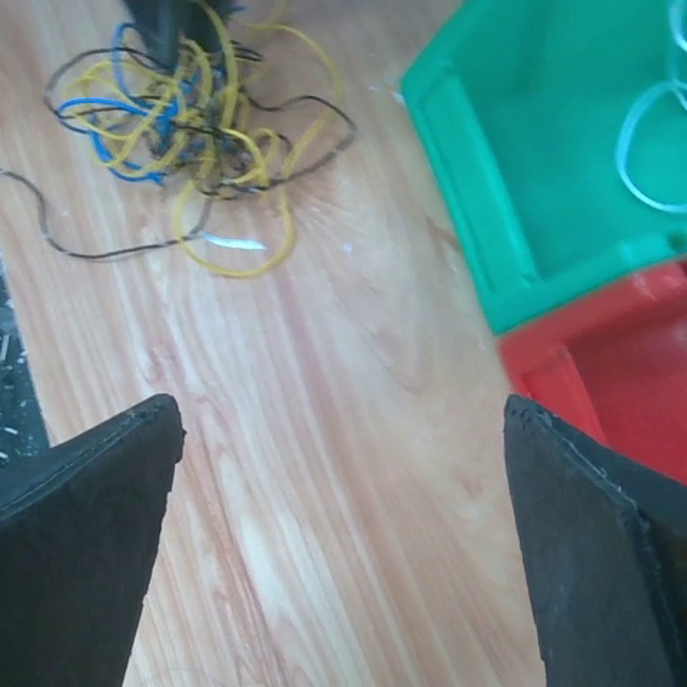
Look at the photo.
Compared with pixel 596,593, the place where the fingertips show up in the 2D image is higher.
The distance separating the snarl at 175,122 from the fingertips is 0.207 m.
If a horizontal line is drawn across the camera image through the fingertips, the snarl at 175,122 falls above it.
